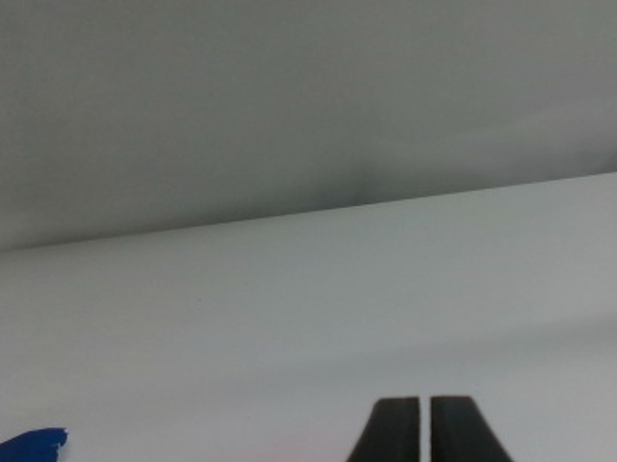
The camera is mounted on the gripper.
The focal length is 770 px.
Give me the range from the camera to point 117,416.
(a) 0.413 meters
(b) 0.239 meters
a
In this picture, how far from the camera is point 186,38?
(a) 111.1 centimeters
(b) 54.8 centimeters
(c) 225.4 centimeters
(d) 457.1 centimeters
b
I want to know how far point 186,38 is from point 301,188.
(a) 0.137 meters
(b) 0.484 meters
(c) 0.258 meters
a
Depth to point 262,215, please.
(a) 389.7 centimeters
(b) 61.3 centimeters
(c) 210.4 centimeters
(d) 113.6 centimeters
b
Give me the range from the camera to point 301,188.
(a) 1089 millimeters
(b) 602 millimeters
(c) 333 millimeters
b
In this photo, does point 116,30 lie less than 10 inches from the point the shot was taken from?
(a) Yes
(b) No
b
